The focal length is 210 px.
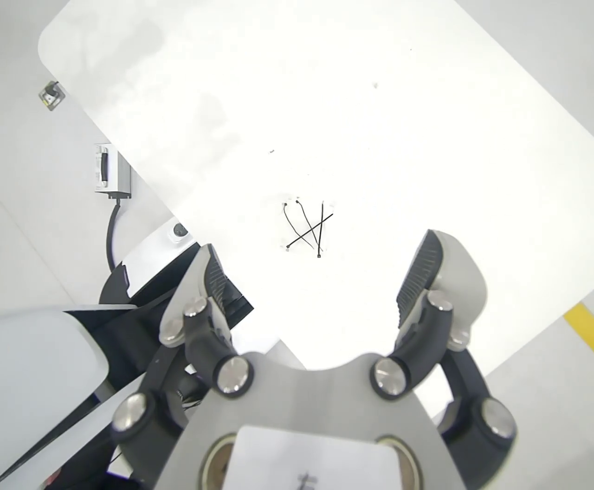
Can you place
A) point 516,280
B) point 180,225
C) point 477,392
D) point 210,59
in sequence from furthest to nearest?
point 180,225 > point 210,59 > point 516,280 > point 477,392

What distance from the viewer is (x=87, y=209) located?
1139 mm

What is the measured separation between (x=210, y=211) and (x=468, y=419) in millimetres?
403

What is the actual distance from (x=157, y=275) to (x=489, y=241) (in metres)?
0.918

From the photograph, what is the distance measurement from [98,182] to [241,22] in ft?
3.921

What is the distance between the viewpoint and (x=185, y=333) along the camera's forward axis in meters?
0.074

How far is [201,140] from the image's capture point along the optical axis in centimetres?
37.7

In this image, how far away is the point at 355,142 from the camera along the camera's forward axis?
35.4cm

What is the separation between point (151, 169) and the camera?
1.257ft

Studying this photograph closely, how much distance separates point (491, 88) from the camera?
0.333 meters

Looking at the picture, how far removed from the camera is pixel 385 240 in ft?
1.149

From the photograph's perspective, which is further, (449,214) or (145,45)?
(145,45)

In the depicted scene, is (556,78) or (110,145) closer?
(556,78)

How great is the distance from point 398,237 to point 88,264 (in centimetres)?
160.0

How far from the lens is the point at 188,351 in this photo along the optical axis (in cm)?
6.9

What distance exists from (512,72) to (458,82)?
83 millimetres

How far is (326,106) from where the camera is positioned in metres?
0.358

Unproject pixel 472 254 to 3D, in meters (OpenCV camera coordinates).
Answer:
(0.258, 0.041, 0.337)

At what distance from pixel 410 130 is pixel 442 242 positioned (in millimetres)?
323

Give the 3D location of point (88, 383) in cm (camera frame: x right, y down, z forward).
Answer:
(-33.4, 22.7, 30.3)

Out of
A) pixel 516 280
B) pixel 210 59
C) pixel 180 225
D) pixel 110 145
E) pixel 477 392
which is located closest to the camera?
pixel 477 392

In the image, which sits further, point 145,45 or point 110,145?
point 110,145

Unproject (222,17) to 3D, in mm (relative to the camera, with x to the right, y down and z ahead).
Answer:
(-164, -379, 371)
